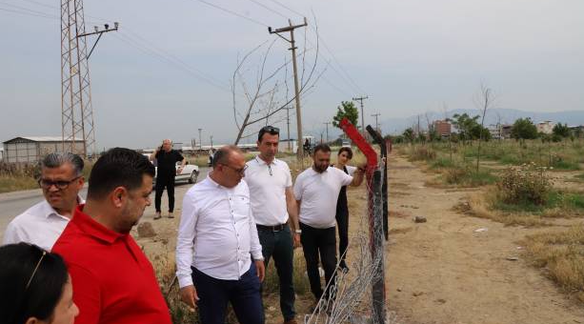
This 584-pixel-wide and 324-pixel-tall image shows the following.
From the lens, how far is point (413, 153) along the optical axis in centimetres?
3025

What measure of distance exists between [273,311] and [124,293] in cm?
328

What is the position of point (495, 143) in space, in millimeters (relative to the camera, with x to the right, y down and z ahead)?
(15902, -1446, 35594)

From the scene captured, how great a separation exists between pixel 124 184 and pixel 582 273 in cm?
529

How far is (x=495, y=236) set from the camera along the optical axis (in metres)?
7.60

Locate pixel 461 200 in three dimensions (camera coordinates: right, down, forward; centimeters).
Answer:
(426, 97, 1147)

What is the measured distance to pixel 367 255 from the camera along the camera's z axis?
3.58 m

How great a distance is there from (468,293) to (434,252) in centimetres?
178

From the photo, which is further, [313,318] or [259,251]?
[313,318]

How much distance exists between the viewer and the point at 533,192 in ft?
33.0

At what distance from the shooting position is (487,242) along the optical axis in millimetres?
7295

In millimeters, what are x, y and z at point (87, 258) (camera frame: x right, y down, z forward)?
(-646, 305, 1449)

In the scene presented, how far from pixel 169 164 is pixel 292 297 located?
5778 mm

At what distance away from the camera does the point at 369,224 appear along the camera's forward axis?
12.7ft

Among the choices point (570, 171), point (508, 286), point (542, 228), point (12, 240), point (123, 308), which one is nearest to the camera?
point (123, 308)

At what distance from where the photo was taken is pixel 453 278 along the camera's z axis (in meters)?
5.69

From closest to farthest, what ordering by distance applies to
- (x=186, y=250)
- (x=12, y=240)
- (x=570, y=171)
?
(x=12, y=240) < (x=186, y=250) < (x=570, y=171)

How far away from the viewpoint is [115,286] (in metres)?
1.48

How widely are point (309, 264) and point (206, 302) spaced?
5.83 feet

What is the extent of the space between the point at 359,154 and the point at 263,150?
2943cm

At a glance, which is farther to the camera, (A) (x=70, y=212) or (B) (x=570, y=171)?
(B) (x=570, y=171)

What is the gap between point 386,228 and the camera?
6.14 metres

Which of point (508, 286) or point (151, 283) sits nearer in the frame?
point (151, 283)
